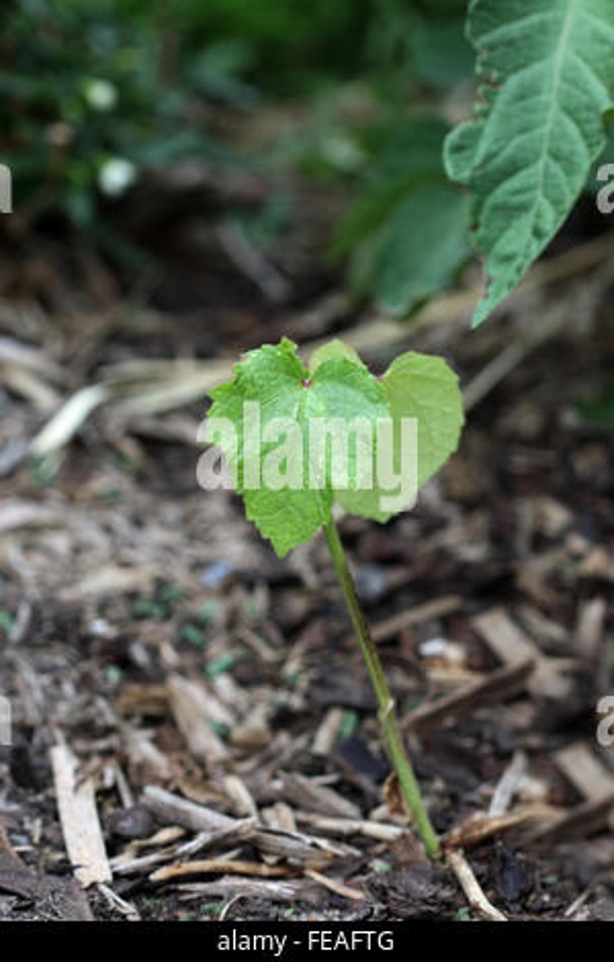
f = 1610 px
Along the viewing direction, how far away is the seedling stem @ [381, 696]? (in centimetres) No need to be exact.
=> 33 cm or so.
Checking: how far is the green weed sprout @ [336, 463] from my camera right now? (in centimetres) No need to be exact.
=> 29 cm, roughly.
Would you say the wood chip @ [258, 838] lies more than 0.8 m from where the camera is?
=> no
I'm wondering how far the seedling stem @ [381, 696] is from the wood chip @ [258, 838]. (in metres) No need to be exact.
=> Close to 0.05 m.
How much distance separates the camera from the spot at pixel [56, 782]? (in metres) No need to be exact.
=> About 0.36 m from the camera.
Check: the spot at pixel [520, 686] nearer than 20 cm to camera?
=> no
